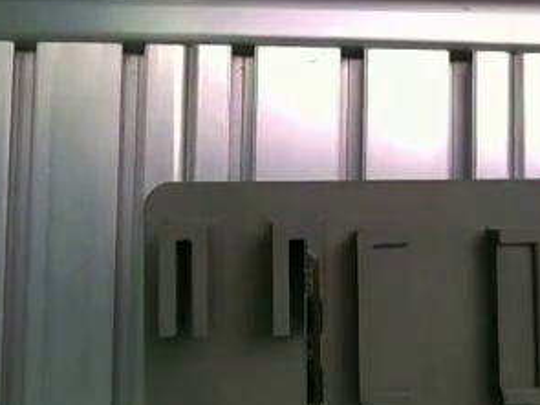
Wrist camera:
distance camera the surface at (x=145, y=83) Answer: 0.261 meters
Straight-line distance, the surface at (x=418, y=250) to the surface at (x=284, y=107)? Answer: 0.069 meters
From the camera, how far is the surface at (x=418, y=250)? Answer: 0.253 meters
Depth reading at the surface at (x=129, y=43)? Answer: 0.261 meters
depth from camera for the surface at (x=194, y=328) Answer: 0.234 meters
